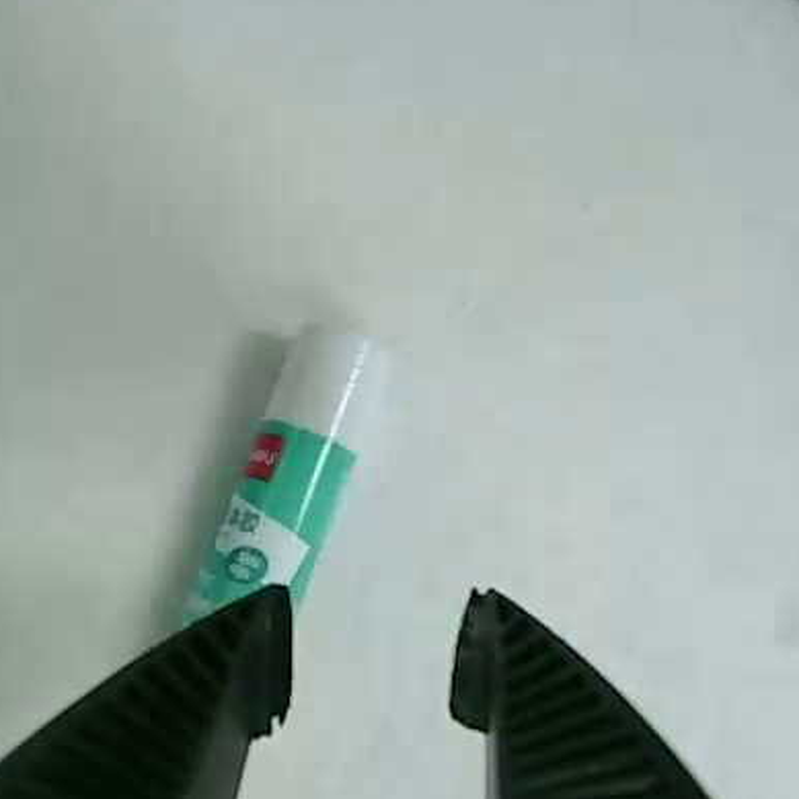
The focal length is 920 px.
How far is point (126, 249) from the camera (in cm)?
20.2
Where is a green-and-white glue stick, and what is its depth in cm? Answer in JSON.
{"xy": [317, 426], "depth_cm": 19.2}
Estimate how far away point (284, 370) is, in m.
0.199
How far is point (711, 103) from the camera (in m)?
0.243
